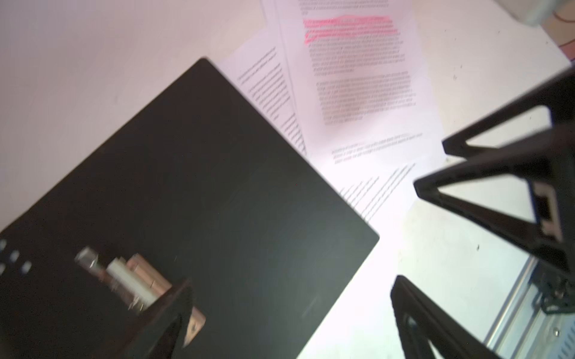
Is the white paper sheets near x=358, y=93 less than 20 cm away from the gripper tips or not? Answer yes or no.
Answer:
No.
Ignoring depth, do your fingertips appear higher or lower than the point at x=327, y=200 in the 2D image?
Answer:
Lower.
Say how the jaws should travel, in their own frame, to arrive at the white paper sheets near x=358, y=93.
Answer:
Right 10.0 cm, then up 6.0 cm, then forward 23.4 cm.
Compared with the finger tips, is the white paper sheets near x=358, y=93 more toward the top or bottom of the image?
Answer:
Top.
